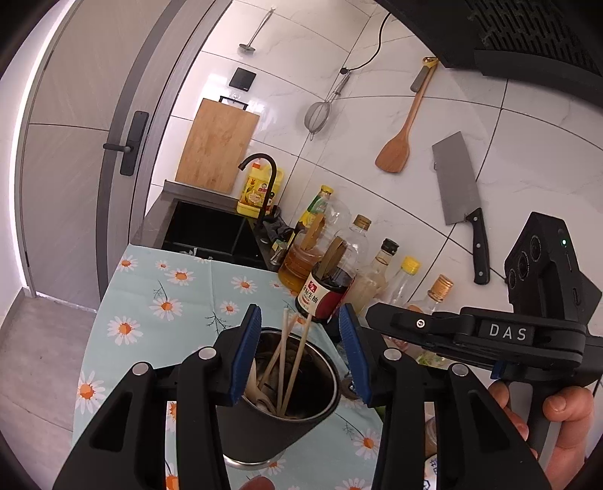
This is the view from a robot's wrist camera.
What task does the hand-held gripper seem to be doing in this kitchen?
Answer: It seems to be reaching for or placing utensils in a dark container on the table.
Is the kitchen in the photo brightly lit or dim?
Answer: Bright
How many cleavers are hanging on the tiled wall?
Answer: One
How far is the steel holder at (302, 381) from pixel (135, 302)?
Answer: roughly 32.1 cm
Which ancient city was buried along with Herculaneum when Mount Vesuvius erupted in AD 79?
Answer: The city of Pompeii was buried in that eruption.
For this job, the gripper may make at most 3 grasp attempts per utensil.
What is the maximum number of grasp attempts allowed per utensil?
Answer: At most 3 grasp attempts are allowed per utensil.
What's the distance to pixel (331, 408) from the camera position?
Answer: roughly 15.8 cm
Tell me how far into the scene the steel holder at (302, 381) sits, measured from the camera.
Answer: roughly 21.3 cm
